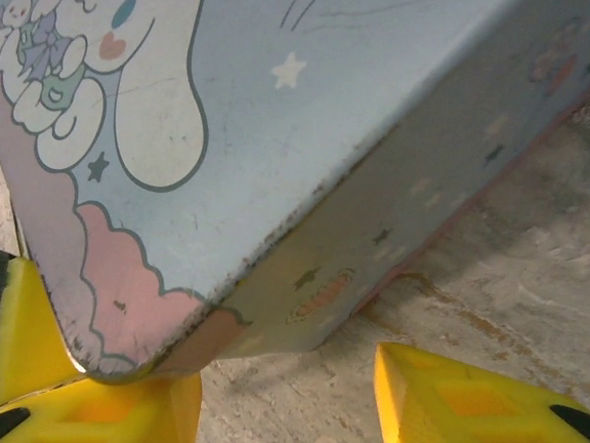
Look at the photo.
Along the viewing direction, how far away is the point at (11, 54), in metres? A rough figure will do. About 0.11 metres.
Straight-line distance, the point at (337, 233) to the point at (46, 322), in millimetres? 79 millimetres
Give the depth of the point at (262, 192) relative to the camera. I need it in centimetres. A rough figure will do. 6 centimetres or so.
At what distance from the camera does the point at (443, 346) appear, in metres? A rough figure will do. Estimated at 0.11 metres.
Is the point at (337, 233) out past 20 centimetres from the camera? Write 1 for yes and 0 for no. 0
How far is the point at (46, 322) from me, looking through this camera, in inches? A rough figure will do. The depth is 4 inches.
